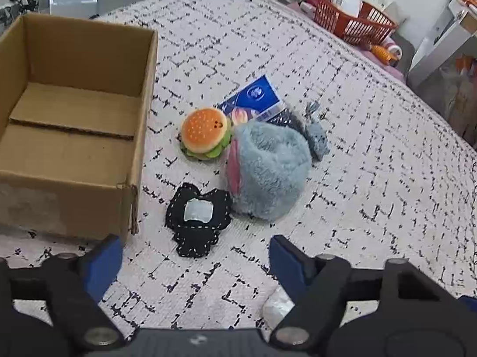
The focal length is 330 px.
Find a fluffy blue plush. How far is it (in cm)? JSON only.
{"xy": [274, 158], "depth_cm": 27.3}
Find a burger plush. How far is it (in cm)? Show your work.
Pixel: (206, 130)
Endpoints: (204, 108), (206, 159)
Apparent span = √((206 − 204)² + (159 − 108)²) = 51 px
Real span ≈ 5.5 cm
Depth = focal length × real span ÷ apparent span = 330 × 5.5 ÷ 51 = 35.6 cm
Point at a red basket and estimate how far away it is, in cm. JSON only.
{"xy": [371, 26], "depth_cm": 61.6}
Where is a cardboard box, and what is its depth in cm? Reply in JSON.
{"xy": [38, 144], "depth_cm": 30.1}
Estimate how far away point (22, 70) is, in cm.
31.8
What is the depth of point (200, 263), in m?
0.268
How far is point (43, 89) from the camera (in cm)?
34.6
